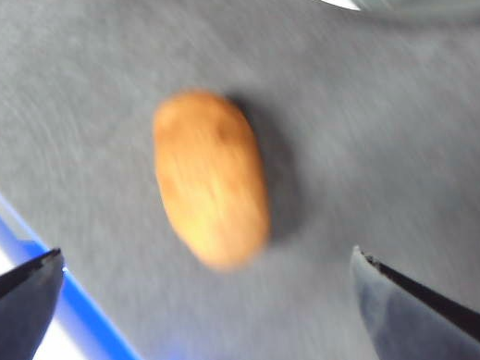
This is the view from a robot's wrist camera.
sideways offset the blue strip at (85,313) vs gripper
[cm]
8.5 left
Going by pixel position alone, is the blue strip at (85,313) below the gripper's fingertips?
yes
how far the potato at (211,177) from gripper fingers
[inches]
3.0
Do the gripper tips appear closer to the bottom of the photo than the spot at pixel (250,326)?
no
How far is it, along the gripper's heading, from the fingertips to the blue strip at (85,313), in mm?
108
